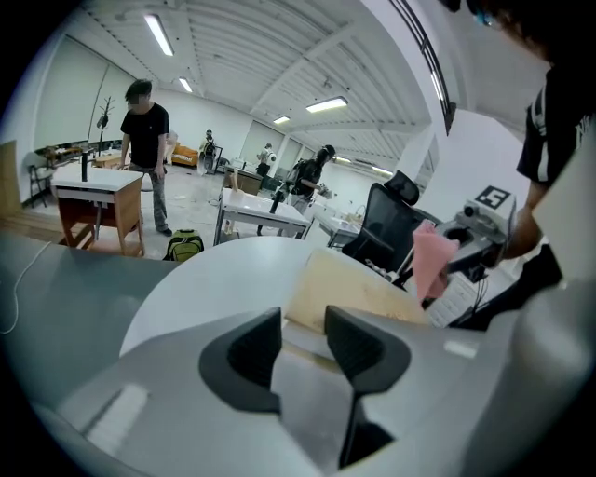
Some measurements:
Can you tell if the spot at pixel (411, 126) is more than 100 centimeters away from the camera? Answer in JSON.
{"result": true}
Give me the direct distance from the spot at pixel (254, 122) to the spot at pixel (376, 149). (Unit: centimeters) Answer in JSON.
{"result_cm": 444.8}
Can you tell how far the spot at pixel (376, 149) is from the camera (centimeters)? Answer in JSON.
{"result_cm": 362.1}
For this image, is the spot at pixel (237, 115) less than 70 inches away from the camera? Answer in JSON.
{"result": false}
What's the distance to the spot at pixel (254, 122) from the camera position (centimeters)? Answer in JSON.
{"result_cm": 427.0}
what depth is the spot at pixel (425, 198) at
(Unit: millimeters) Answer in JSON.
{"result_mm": 2043}
